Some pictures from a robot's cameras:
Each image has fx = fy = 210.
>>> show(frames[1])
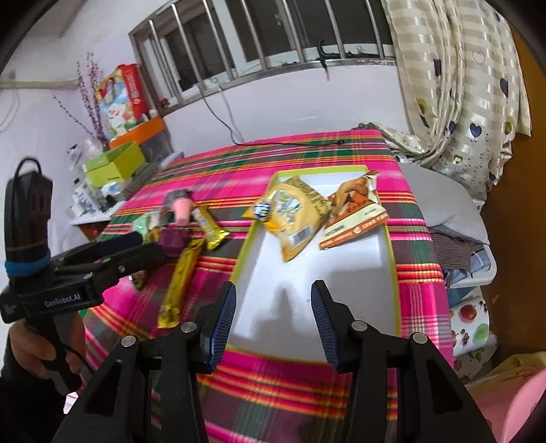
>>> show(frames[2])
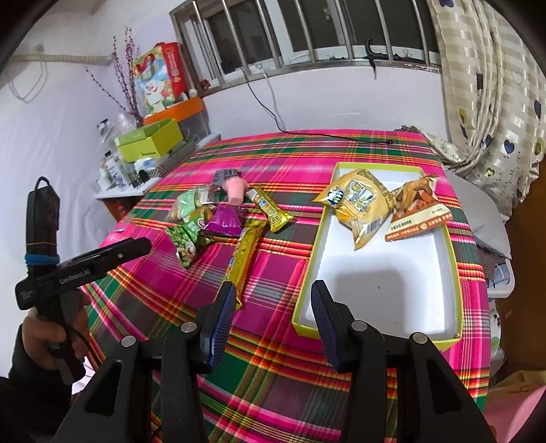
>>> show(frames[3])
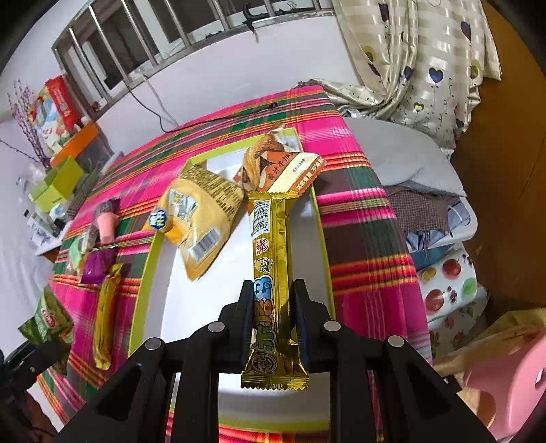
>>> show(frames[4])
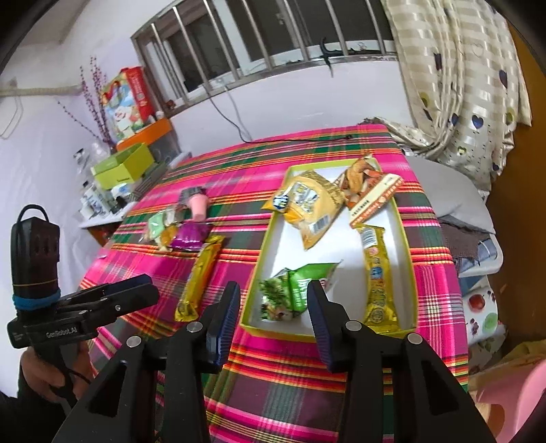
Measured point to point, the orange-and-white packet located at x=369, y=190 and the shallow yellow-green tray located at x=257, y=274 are 0.165 meters apart.
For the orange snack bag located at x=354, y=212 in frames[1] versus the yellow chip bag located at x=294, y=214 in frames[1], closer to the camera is the orange snack bag.
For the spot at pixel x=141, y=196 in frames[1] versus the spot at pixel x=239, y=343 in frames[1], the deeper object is the spot at pixel x=141, y=196 in frames[1].
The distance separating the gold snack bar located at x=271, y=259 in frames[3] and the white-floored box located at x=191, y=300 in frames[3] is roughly 0.100 meters.
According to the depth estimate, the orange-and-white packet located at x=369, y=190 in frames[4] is 0.233 meters from the camera.
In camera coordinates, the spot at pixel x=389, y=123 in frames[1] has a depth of 0.599 meters.
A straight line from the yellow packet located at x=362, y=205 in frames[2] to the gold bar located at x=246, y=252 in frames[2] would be 0.152 meters long.
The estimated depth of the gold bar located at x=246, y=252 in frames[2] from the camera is 0.255 meters.
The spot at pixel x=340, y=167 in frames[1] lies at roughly 0.309 meters from the camera.
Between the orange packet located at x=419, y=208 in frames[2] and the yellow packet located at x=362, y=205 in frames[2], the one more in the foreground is the orange packet.
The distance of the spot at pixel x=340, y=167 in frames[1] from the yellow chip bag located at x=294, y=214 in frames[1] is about 0.138 meters.
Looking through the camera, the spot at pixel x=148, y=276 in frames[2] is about 0.295 meters away.
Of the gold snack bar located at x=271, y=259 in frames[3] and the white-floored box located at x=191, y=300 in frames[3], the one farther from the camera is the white-floored box.
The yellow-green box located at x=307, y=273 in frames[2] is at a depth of 0.196 meters.
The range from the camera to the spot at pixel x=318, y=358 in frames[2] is 0.162 meters.
